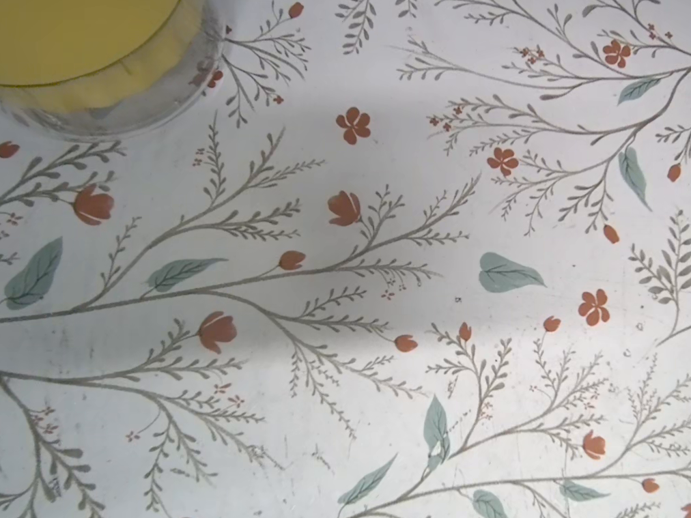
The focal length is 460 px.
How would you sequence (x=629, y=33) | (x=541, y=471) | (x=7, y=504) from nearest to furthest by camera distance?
(x=541, y=471)
(x=7, y=504)
(x=629, y=33)

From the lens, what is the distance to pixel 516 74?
230mm

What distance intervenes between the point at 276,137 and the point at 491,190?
0.339ft

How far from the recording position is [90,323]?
21.8 cm

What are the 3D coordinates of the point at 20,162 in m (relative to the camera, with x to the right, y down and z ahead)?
(-0.132, -0.037, 0.238)

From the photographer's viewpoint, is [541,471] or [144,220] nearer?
[541,471]

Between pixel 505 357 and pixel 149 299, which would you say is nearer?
pixel 505 357

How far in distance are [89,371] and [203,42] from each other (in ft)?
0.446

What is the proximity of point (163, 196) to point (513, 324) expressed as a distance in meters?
0.164

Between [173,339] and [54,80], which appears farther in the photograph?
[173,339]

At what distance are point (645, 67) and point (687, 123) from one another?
0.037 meters

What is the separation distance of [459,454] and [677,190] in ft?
0.548

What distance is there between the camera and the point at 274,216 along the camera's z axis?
0.223 meters

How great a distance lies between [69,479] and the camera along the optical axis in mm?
204

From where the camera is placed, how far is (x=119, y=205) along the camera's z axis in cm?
23.0

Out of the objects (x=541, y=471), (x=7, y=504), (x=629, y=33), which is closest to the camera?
(x=541, y=471)

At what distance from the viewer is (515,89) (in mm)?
228

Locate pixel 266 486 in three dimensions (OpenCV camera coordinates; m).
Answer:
(-0.030, 0.088, 0.195)

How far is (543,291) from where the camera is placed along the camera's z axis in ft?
0.664

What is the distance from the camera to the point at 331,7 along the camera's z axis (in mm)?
247

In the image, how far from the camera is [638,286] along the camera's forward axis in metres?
0.198

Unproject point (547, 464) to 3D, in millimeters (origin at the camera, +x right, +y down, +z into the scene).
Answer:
(89, 86, 184)

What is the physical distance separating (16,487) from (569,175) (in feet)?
0.865
